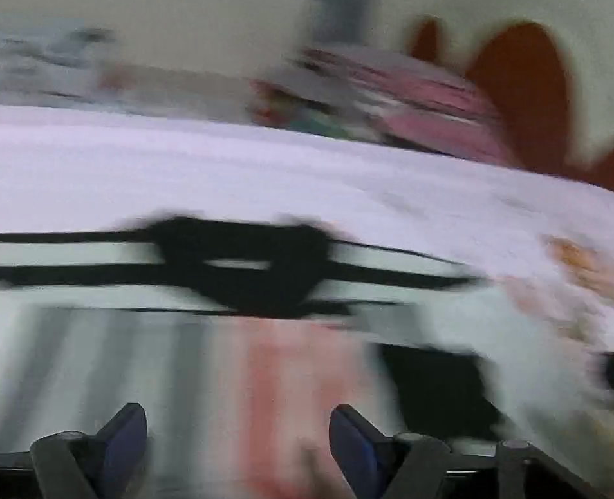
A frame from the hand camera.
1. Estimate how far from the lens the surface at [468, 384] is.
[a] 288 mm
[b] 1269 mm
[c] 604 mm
a
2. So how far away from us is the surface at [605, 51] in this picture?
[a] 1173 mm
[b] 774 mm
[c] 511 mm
a
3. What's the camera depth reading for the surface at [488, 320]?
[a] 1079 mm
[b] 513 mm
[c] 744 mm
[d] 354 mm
d
